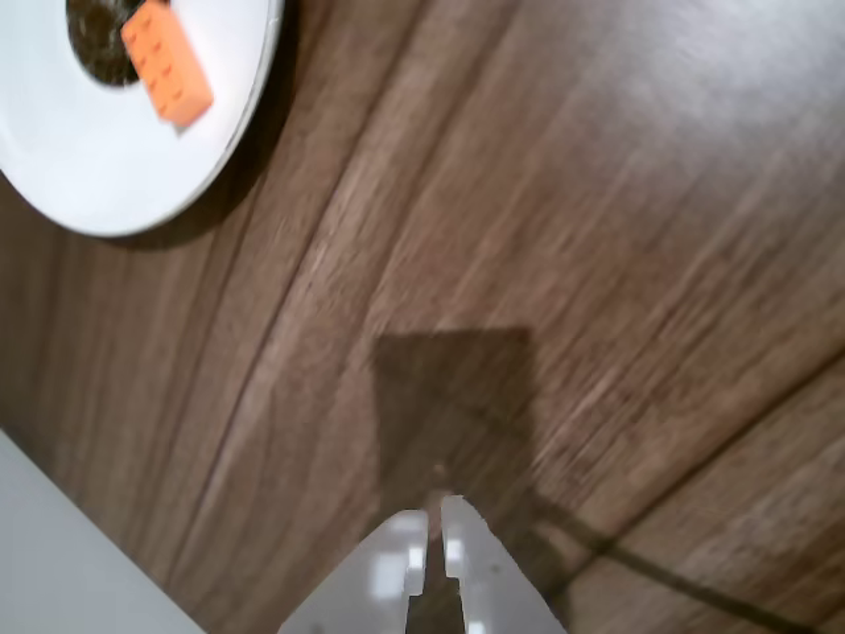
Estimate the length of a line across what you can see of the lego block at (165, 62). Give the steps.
Physical size ≈ 2.1 cm
Endpoints: (139, 76), (192, 50)
Size in pixels = √((192 - 139)² + (76 - 50)²) = 59 px
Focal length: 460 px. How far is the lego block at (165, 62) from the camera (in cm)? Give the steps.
Depth = focal length · physical size / size in pixels = 460 · 2.1 / 59 = 16.4 cm
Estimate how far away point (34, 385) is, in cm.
27.4
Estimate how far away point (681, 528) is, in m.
0.136
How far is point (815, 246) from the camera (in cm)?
10.9
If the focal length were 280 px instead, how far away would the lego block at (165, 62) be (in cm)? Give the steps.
Depth = focal length · physical size / size in pixels = 280 · 2.1 / 59 = 10.0 cm
